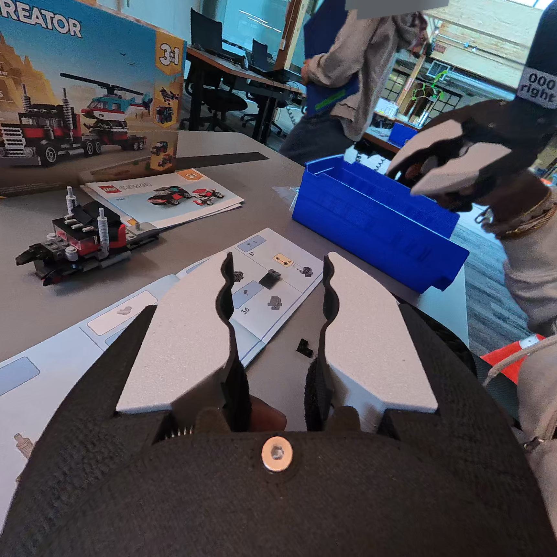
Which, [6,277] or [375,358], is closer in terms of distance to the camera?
[375,358]

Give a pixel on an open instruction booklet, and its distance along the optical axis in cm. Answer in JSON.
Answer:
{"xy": [271, 300], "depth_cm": 30.6}

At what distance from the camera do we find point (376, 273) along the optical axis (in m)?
0.444

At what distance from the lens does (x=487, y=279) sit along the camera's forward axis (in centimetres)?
256.0

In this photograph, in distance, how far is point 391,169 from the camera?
0.254 metres

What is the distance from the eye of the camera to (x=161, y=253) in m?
0.308

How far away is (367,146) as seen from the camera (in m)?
1.728

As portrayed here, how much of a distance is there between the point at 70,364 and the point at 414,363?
0.226 metres

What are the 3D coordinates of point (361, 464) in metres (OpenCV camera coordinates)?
(0.015, 0.034, 0.048)

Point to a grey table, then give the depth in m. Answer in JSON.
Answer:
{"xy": [9, 303], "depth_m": 0.208}

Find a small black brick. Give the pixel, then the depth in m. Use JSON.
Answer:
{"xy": [304, 348], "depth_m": 0.269}

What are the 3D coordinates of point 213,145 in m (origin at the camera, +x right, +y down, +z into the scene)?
(-0.164, -0.343, 0.662)

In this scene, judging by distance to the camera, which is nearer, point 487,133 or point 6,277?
point 6,277

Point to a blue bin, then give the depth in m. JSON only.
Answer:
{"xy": [375, 219], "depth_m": 0.408}

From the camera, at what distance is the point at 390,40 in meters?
0.994

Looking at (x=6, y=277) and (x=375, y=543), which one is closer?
(x=375, y=543)

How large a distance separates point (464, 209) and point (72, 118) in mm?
458

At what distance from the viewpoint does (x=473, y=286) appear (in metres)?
2.332

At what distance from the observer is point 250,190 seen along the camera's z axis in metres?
0.531

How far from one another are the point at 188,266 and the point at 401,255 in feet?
1.060

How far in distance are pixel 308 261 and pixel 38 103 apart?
35.7 cm
